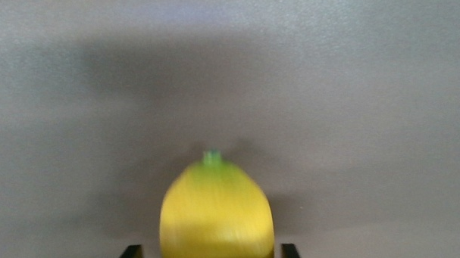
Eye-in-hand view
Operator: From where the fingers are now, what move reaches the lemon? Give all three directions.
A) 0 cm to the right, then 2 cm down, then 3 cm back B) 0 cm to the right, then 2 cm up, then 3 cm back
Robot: B
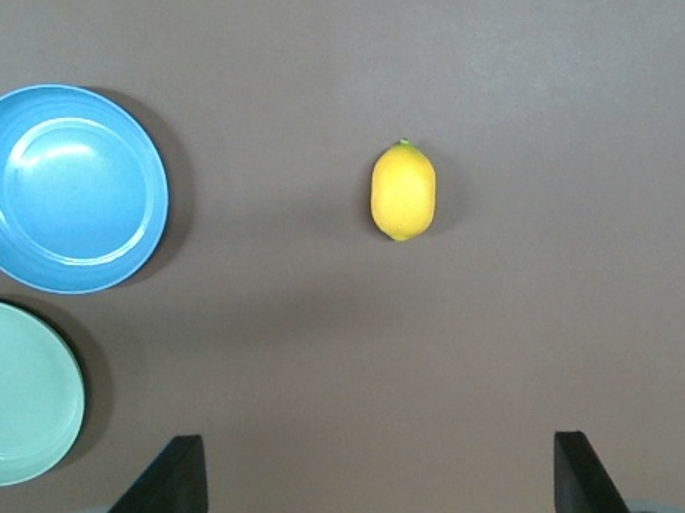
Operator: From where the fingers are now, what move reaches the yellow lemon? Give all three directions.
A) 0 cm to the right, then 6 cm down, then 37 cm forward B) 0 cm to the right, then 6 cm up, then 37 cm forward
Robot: B
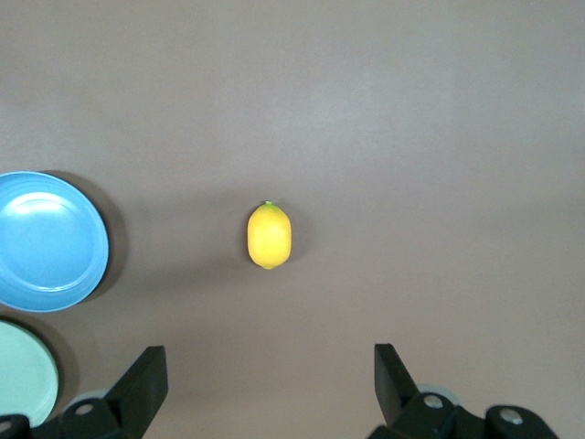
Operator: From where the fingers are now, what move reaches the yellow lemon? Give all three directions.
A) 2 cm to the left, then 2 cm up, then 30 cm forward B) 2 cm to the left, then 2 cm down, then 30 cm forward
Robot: A
